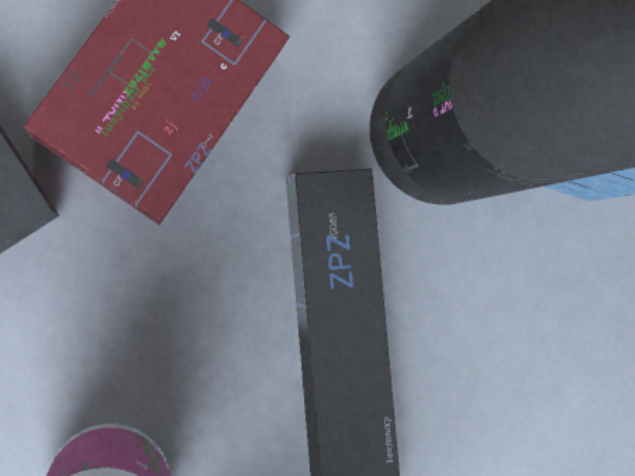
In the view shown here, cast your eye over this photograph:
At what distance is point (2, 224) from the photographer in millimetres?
520

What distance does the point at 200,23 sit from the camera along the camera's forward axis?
1.740ft

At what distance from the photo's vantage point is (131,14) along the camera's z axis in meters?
0.524

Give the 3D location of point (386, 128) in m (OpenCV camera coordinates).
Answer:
(0.038, -0.060, 0.558)

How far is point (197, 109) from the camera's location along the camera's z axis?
0.529 meters

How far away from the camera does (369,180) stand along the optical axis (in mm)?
560

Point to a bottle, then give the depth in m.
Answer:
(582, 68), 0.349 m

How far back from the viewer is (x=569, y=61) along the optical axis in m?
0.351

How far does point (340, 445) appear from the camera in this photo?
0.553 meters

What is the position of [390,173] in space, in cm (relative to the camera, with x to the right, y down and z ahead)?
(4.2, -3.7, 58.7)

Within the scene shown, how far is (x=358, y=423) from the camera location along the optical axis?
55.5 centimetres
